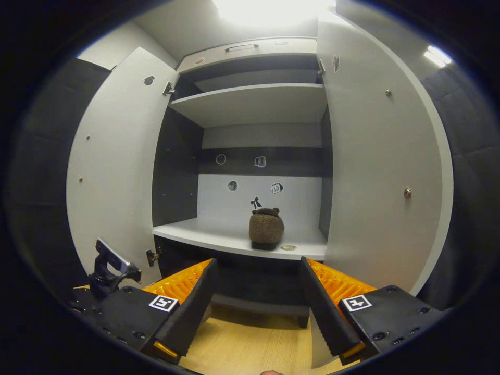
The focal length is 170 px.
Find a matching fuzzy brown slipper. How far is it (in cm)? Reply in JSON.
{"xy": [266, 229], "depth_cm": 35.7}
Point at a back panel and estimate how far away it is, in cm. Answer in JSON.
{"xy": [259, 190], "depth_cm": 66.1}
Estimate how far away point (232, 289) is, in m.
0.43
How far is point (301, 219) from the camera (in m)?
0.62
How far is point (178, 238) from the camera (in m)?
0.39
